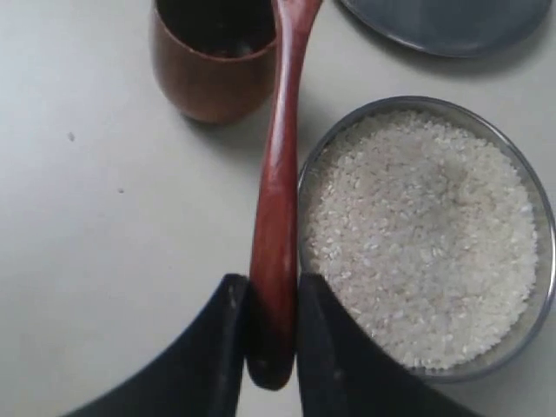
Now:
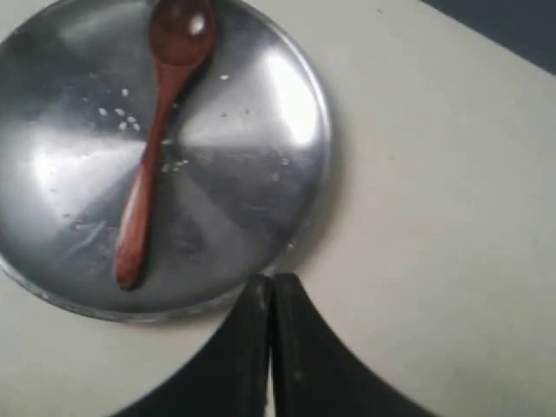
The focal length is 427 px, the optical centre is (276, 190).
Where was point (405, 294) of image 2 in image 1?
out of view
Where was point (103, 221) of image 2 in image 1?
out of view
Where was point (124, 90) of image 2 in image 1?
out of view
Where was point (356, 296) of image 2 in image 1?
[546, 106]
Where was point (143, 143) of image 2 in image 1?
out of view
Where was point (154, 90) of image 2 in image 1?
out of view
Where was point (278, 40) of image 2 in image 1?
out of view
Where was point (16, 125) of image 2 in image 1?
out of view
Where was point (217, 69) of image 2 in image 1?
out of view
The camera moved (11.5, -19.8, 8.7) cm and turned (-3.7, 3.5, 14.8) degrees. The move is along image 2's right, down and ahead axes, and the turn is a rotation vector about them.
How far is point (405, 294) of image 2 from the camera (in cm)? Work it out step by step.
In image 1: out of view, so can't triangulate
Depth ≈ 25.9 cm
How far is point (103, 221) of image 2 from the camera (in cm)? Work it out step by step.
In image 1: out of view, so can't triangulate
Depth ≈ 22.9 cm
